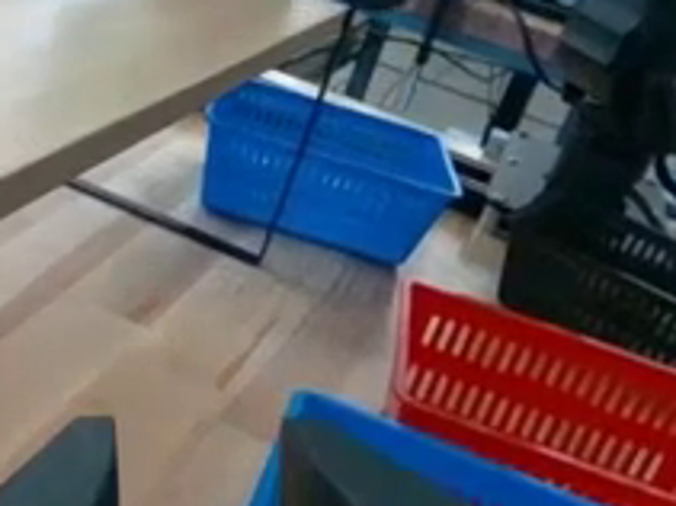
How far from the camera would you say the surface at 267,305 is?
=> 54.0 centimetres
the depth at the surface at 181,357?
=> 46.5 centimetres
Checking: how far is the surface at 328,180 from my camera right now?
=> 61.3 centimetres
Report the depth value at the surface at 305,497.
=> 9.6 centimetres
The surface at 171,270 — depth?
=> 53.5 centimetres
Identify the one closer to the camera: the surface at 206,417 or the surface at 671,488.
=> the surface at 206,417
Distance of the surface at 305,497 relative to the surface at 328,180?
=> 52.1 centimetres
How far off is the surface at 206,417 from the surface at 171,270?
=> 12.5 centimetres
